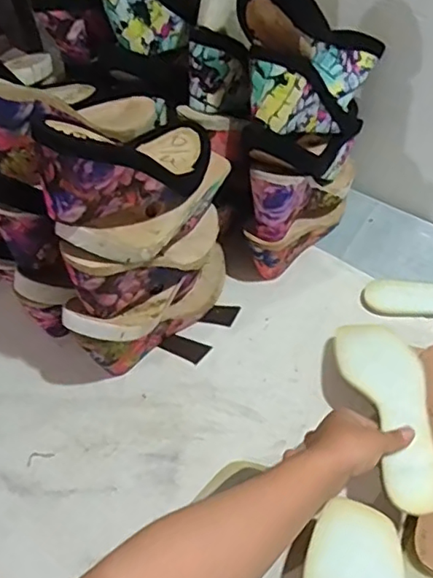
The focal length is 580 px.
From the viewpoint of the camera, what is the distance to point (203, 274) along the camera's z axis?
74.2 cm

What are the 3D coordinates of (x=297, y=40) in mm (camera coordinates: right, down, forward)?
(79, -241, 565)

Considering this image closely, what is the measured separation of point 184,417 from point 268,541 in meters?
0.266

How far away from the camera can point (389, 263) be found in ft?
2.565

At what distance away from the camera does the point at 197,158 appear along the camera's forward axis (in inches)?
23.85

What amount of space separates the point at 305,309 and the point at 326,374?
10.6 cm

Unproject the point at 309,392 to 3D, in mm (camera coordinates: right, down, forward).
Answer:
(106, 118, 664)

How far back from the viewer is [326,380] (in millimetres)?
666

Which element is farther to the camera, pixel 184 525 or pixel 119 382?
pixel 119 382

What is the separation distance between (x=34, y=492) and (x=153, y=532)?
0.936 ft

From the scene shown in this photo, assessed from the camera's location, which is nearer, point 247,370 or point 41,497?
point 41,497

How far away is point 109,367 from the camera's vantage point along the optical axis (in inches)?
26.34

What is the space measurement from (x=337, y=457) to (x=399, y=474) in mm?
89

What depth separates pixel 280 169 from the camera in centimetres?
65.0

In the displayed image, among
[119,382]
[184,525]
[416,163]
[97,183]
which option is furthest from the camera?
[416,163]

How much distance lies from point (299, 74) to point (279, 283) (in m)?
0.281

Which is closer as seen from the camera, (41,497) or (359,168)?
(41,497)

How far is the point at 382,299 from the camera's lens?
726mm

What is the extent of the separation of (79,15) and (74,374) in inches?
16.61

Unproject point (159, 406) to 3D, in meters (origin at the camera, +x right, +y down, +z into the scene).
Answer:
(-0.066, 0.137, 0.669)

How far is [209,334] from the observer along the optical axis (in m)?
0.724

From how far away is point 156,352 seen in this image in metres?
0.711

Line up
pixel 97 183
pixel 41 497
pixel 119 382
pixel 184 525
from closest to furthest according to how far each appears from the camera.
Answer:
1. pixel 184 525
2. pixel 97 183
3. pixel 41 497
4. pixel 119 382
